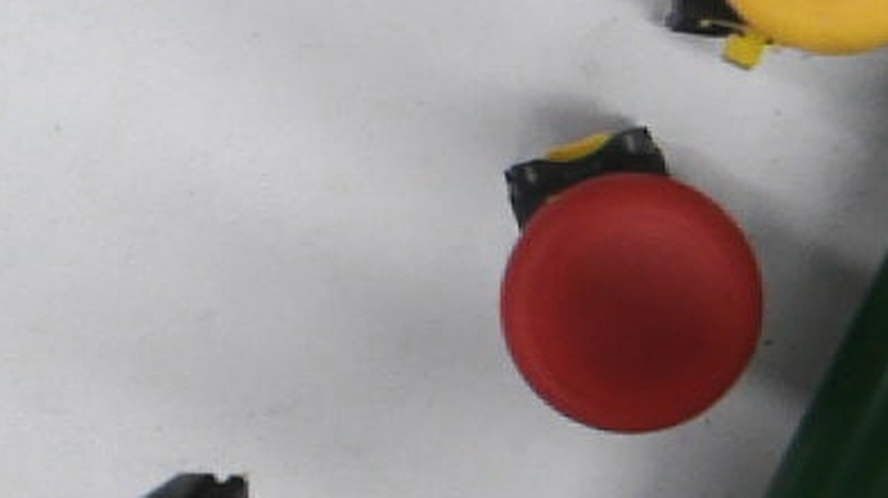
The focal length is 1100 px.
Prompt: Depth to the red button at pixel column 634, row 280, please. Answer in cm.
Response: 16.0 cm

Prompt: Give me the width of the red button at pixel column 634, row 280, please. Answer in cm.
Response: 3.8 cm

